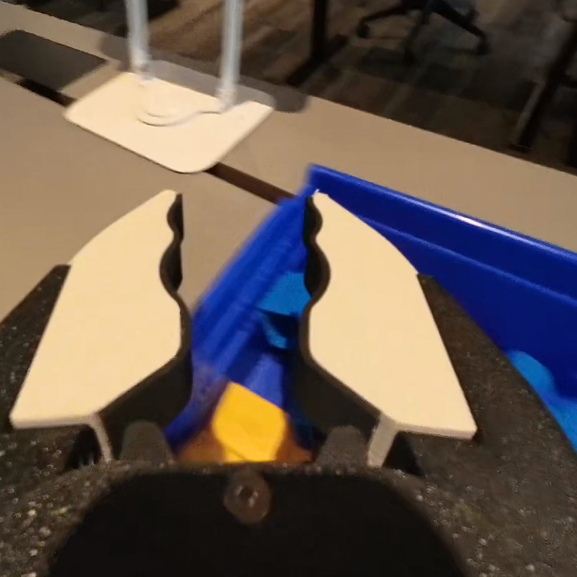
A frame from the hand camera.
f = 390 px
Comparing how far point (204, 417) and point (89, 568) are from the camera, the nearer is point (89, 568).
The blue bin at pixel (485, 269) is at a depth of 23.6 cm.
Measured from the camera, the farther of point (100, 416) and point (576, 301) is point (576, 301).
